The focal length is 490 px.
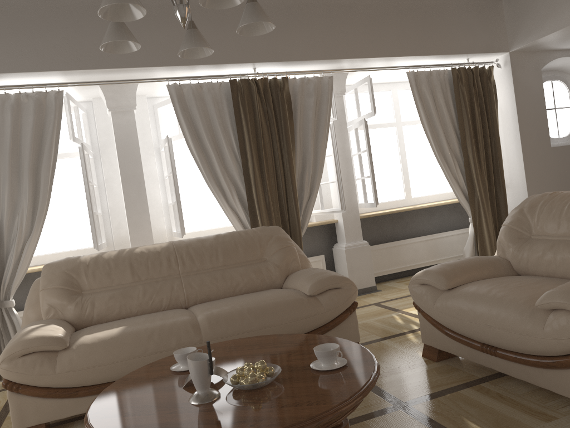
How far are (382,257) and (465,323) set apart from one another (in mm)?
3004

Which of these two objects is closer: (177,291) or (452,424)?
(452,424)

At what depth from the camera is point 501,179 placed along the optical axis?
17.2 ft

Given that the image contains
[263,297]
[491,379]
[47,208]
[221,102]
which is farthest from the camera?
[221,102]

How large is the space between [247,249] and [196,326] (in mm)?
880

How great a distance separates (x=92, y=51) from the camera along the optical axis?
386 centimetres

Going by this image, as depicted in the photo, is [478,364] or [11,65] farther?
[11,65]

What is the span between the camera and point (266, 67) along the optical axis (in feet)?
14.8

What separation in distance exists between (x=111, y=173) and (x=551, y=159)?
463cm

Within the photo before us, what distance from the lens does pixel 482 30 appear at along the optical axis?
5.13 meters

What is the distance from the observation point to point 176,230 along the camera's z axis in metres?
4.69

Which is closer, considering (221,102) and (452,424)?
(452,424)

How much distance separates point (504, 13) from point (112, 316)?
192 inches

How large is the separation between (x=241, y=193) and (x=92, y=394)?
2208 mm

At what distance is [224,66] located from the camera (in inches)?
168

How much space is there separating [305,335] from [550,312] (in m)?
1.11

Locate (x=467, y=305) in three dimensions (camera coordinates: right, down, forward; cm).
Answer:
(95, 47, 256)

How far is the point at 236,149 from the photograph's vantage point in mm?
4399

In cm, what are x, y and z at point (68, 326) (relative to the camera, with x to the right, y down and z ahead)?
(-131, 68, 300)

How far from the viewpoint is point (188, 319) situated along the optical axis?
9.62 ft

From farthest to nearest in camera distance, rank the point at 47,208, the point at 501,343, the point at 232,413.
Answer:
the point at 47,208, the point at 501,343, the point at 232,413

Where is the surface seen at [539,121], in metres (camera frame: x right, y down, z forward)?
(2.76, -1.00, 5.35)

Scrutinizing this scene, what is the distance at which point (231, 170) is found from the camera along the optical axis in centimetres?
440
